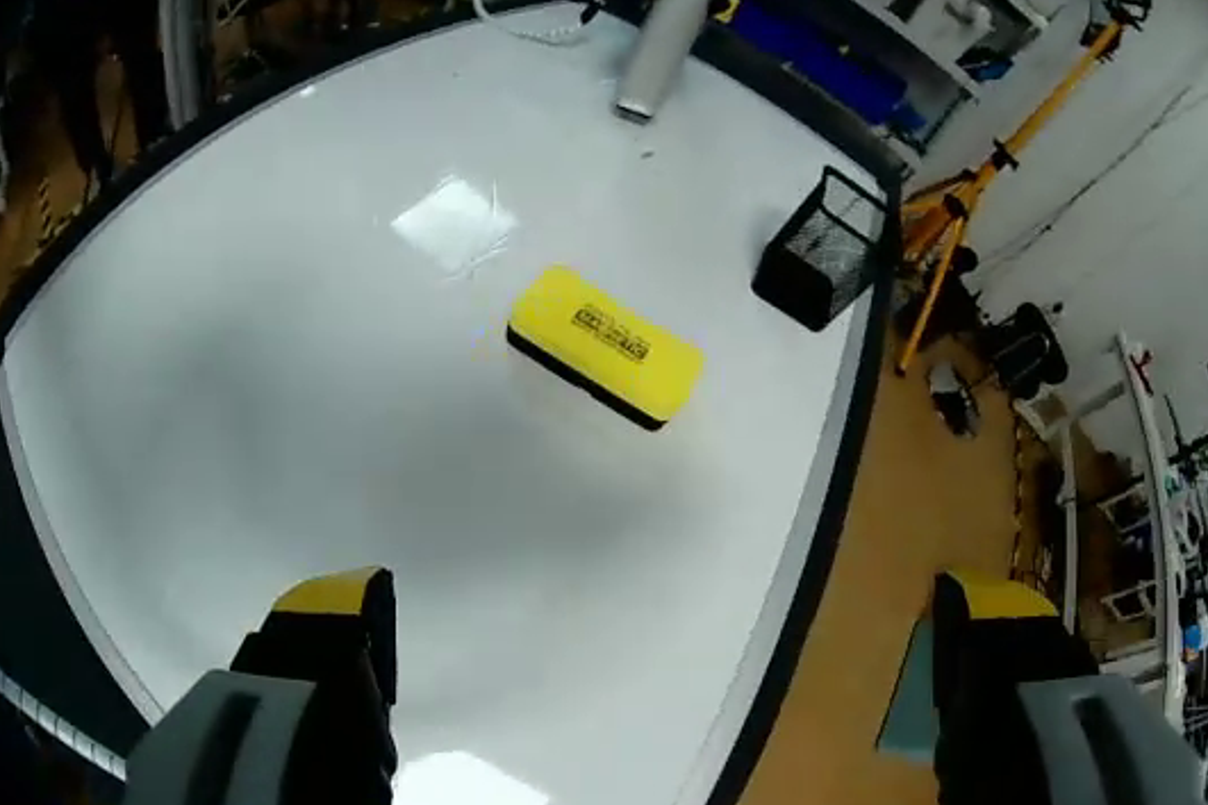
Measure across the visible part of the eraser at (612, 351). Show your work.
True size ≈ 11.1 cm
Opposite edges: (520, 295), (689, 399)
Size in pixels = √((689 - 520)² + (399 - 295)²) = 198 px
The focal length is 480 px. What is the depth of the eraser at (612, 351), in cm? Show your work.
Depth = focal length · true size / size in pixels = 480 · 11.1 / 198 = 26.9 cm
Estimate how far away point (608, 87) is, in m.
0.464
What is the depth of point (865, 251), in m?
0.307
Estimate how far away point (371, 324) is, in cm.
24.0
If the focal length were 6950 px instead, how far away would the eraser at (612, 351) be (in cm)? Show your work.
Depth = focal length · true size / size in pixels = 6950 · 11.1 / 198 = 389.6 cm
